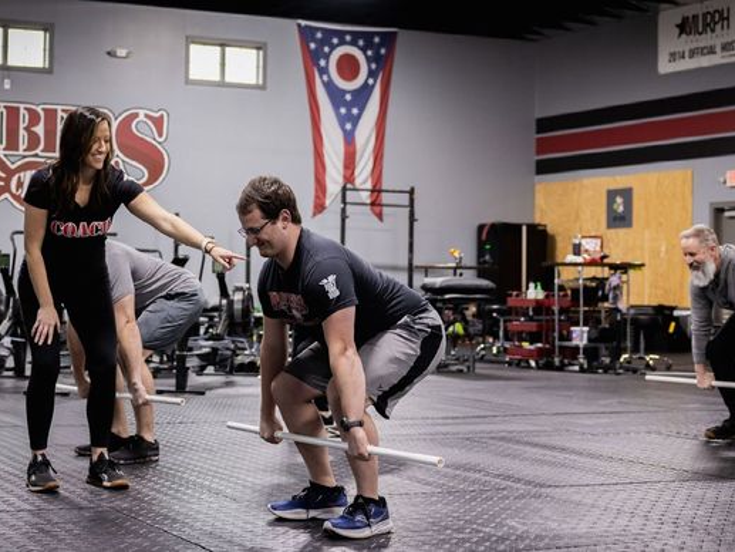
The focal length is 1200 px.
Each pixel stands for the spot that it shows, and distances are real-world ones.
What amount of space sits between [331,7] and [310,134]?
5.91ft

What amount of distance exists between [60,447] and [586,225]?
13279 mm

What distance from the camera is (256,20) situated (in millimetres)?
16767

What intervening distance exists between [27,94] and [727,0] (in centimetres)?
925

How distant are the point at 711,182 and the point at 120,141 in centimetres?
795

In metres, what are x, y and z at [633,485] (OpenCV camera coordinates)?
(1.04, 0.82, 4.73)

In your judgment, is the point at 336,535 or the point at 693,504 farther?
the point at 693,504

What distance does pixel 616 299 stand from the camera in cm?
1248

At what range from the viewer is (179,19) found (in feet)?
53.9

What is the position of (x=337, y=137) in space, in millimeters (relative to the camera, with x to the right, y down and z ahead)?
(-431, -2002, 17338)

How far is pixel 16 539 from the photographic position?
3.42m

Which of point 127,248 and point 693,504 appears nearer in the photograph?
point 693,504

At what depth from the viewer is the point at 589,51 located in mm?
17873

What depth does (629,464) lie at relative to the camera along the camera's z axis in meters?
5.35

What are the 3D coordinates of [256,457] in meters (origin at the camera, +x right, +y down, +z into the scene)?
(-0.49, 0.80, 5.28)

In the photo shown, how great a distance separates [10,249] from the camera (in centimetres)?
1558

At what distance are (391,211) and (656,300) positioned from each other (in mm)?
3999

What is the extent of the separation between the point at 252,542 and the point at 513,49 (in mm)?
16069

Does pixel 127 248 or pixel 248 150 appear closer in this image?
pixel 127 248

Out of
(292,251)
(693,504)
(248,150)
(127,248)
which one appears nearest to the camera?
(292,251)

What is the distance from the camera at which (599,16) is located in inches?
680

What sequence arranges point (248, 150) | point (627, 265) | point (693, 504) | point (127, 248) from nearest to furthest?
1. point (693, 504)
2. point (127, 248)
3. point (627, 265)
4. point (248, 150)

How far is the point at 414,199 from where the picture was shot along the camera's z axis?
17566mm
